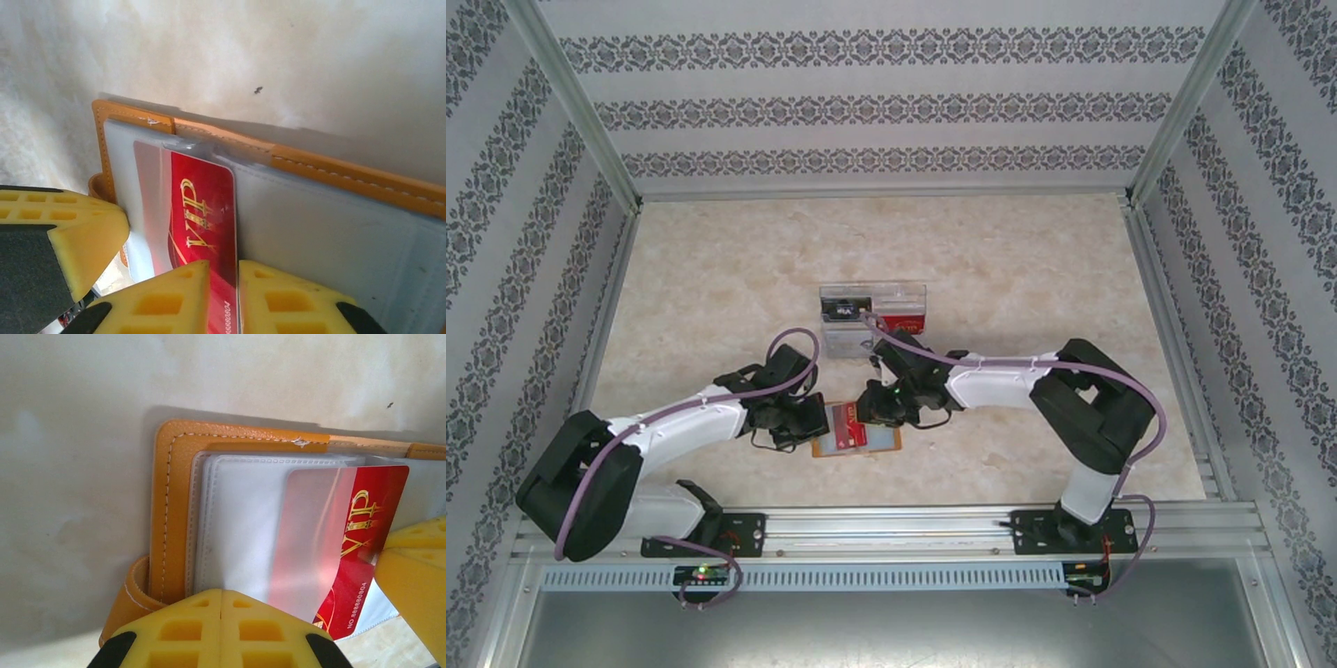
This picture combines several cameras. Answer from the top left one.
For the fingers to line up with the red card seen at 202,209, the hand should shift 0.8 centimetres to the left.
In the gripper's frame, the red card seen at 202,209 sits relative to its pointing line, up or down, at 2.0 centimetres up.
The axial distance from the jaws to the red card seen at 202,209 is 1.0 centimetres.
